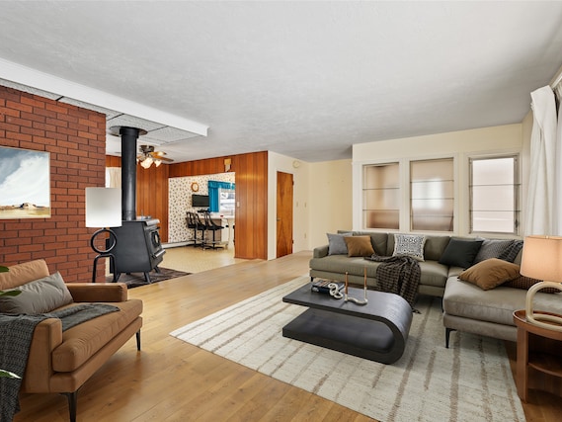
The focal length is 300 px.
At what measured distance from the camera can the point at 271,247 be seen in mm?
7001

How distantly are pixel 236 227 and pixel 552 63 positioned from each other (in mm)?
6044

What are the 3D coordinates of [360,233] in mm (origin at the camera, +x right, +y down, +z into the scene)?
(1336, 385, 5084)

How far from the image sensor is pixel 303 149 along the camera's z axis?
22.0 ft

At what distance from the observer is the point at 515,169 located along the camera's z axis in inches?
189

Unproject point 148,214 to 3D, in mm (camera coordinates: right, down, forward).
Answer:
(-3784, 113, 8462)

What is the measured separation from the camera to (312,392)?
1.99 meters

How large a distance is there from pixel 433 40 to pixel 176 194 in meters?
8.16

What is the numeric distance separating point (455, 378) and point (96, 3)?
3552 millimetres

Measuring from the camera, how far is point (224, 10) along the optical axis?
2.01 metres

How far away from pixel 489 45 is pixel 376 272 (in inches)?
106

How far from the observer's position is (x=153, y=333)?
113 inches

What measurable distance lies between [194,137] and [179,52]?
2921mm

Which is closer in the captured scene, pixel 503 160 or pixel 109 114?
pixel 109 114

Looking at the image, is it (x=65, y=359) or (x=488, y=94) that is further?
(x=488, y=94)

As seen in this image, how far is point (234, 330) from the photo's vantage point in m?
2.91

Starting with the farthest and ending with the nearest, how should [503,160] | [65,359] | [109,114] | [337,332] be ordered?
[503,160] > [109,114] > [337,332] > [65,359]

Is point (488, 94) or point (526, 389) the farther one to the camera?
point (488, 94)

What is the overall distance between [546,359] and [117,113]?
4.78 meters

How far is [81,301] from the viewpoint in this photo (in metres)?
2.45

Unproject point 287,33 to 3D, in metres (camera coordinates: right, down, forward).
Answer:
(0.05, -1.36, 2.28)

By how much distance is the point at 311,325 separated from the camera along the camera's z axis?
2.89m

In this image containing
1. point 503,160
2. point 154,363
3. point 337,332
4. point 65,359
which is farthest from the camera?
point 503,160
